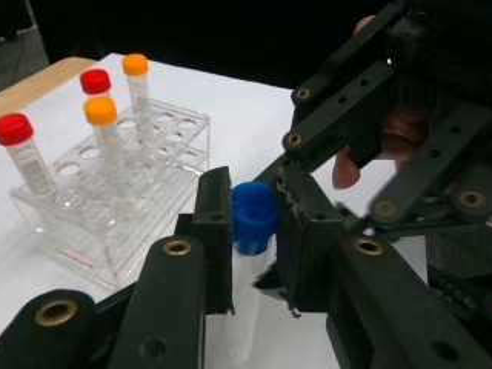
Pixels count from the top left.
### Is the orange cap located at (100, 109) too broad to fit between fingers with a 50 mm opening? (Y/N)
N

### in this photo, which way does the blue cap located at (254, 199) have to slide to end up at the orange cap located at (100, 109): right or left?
Left

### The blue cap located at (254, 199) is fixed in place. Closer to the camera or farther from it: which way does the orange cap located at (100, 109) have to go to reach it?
Closer

